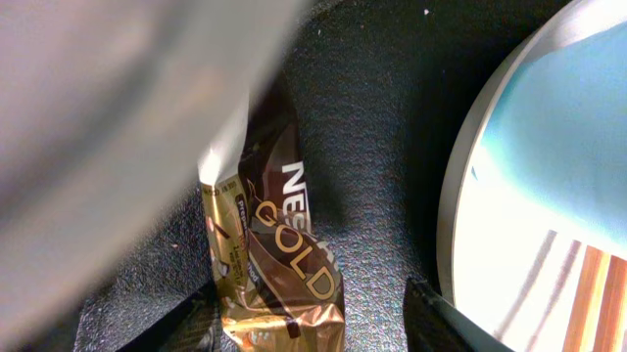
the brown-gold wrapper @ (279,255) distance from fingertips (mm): 21
